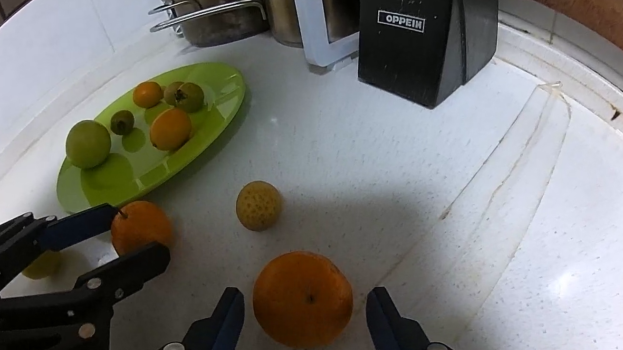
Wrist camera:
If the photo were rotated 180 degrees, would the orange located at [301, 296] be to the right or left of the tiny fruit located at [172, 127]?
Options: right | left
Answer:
left
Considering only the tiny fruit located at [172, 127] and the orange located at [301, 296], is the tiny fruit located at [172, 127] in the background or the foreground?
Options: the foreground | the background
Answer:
the background
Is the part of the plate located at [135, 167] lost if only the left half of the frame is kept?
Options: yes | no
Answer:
no
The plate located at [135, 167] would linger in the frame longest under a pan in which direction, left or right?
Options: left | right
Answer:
left
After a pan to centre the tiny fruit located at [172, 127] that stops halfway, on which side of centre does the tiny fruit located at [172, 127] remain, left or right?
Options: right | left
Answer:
left
